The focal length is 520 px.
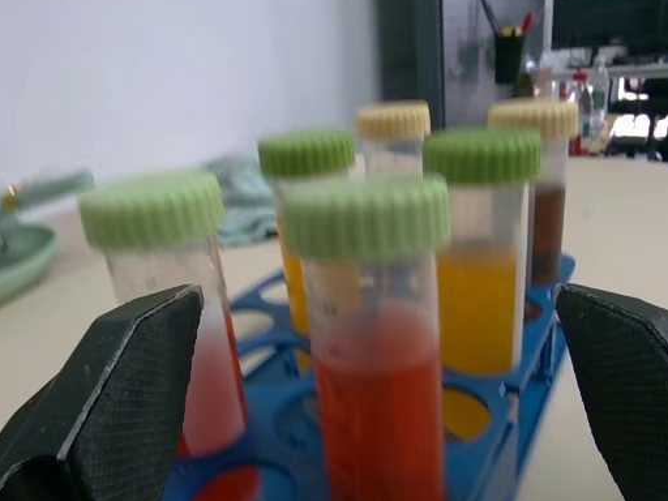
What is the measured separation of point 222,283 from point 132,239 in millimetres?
27

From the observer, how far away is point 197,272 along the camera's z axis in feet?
0.42

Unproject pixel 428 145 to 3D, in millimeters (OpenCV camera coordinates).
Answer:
(28, -32, 155)

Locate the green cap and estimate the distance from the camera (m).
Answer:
(365, 219), 0.096 m

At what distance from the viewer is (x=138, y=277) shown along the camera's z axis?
0.12m

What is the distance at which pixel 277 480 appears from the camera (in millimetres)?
134

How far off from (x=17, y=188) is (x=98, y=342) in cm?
38.7

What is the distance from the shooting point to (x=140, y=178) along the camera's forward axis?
0.14m

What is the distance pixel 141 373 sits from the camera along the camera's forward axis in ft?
0.23

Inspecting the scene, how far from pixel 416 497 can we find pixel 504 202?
82 millimetres

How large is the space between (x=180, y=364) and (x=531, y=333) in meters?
0.14

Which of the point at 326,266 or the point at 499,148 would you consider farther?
the point at 499,148

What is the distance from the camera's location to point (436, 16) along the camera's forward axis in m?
1.07

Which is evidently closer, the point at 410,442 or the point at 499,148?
the point at 410,442

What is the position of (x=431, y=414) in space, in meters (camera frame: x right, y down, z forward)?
(0.021, 0.036, 0.113)

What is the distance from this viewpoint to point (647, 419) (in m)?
0.07

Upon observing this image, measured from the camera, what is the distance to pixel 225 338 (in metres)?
0.14

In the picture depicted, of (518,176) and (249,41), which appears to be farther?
(249,41)
